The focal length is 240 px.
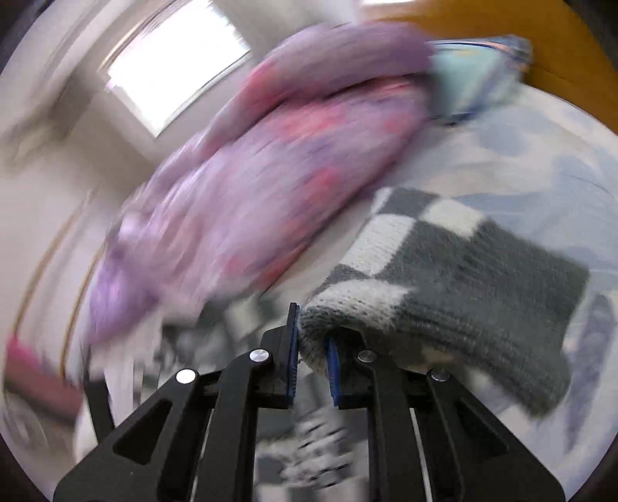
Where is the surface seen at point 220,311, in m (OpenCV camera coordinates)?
(-0.162, 0.109, 0.408)

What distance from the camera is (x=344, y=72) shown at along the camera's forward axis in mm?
315

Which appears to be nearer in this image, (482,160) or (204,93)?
(482,160)

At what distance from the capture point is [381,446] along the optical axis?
0.040 meters

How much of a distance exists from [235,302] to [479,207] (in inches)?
17.03

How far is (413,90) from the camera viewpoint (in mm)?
366

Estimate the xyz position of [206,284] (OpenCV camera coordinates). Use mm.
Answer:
(-199, 61, 433)

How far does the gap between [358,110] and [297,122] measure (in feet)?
0.354

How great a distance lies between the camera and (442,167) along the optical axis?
1.189 feet

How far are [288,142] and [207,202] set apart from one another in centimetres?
22.8

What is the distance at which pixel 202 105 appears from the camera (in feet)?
7.238

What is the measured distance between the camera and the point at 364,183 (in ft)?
1.230

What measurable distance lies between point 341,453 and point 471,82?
719mm

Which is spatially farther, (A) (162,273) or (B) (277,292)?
(A) (162,273)

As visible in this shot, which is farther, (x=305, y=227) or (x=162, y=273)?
(x=162, y=273)

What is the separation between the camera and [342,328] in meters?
0.089

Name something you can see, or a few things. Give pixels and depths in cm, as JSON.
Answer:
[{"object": "light bed cover", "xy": [502, 162], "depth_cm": 29.3}, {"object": "lilac-and-pink garment", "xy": [270, 170], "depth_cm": 37.4}]

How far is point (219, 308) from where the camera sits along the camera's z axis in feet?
1.336
